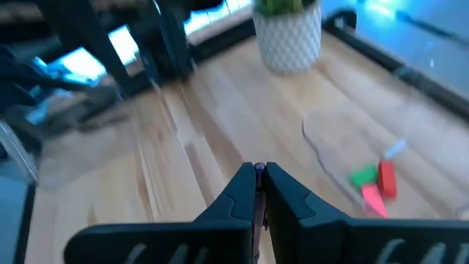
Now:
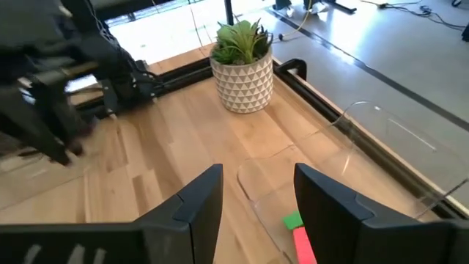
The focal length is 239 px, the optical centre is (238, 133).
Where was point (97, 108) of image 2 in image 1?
[139, 82]
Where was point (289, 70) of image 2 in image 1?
[336, 23]
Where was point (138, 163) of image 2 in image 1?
[188, 130]
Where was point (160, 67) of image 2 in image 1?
[197, 38]
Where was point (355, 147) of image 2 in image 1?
[425, 98]
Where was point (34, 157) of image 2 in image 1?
[91, 134]
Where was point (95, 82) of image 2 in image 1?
[136, 59]
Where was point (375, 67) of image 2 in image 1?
[423, 18]
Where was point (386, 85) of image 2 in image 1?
[437, 38]
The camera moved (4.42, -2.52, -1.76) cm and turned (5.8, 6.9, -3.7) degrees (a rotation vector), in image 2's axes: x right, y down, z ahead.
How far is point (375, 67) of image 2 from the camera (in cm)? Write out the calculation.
In image 1: (423, 18)
Lens distortion: small
Corrected for the turn = (423, 18) rotated by (-5.8, -6.9, 3.7) degrees = (380, 64)
Parallax in x = 380 - 375 = 5 px, too small to triangulate
Depth by eye: about 219.0 cm
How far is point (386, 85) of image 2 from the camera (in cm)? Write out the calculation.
In image 1: (437, 38)
Lens distortion: small
Corrected for the turn = (437, 38) rotated by (-5.8, -6.9, 3.7) degrees = (392, 82)
Parallax in x = 392 - 386 = 6 px, too small to triangulate
Depth by eye: about 200.3 cm
